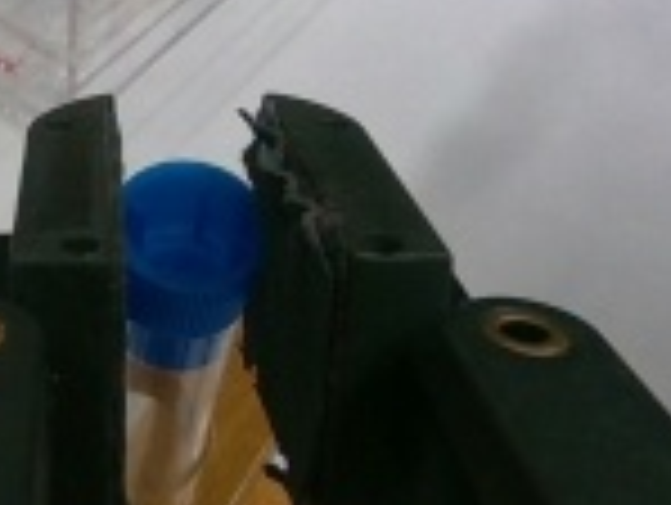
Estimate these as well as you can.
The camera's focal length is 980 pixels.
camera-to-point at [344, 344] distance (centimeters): 8
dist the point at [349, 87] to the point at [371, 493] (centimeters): 25
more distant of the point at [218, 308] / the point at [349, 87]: point at [349, 87]
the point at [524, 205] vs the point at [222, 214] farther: point at [524, 205]
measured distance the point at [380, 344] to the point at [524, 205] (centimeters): 23
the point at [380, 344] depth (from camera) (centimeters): 8
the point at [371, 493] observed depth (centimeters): 9
